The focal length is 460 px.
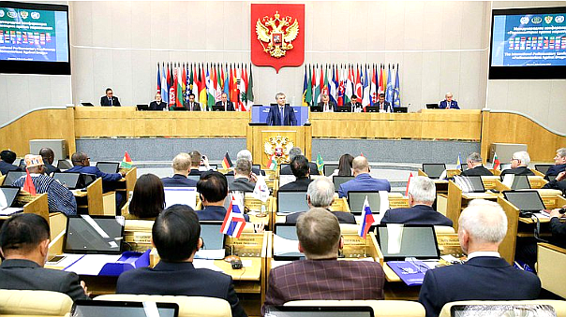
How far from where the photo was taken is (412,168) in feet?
36.0

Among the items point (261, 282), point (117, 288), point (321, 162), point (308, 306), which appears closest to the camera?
point (308, 306)

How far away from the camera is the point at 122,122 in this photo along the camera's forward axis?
1152cm

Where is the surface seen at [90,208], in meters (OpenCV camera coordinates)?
(-2.57, 0.66, 6.15)

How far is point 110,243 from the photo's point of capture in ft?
11.7

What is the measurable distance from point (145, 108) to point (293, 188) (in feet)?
25.0

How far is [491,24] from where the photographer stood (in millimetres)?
13477

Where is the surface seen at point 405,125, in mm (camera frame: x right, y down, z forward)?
(3095, -830, 11672)

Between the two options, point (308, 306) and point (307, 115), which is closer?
point (308, 306)

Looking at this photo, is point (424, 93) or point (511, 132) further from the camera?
point (424, 93)

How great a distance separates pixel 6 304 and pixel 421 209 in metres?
3.02

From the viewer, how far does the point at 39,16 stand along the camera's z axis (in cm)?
1312

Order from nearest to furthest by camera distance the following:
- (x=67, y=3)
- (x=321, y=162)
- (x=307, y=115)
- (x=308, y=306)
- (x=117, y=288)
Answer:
(x=308, y=306) < (x=117, y=288) < (x=321, y=162) < (x=307, y=115) < (x=67, y=3)

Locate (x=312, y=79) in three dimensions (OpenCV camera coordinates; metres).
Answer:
(0.94, -2.50, 14.63)

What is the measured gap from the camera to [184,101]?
14.2 metres

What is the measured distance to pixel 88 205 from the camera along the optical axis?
6121 millimetres

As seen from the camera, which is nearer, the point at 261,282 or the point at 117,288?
the point at 117,288

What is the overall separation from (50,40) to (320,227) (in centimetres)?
1356

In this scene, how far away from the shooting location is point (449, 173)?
28.0 feet

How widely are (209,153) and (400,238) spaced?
861 centimetres

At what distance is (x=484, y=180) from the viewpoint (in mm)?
6984

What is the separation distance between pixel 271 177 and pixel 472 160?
321 cm

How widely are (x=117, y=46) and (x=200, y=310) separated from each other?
14.2 meters
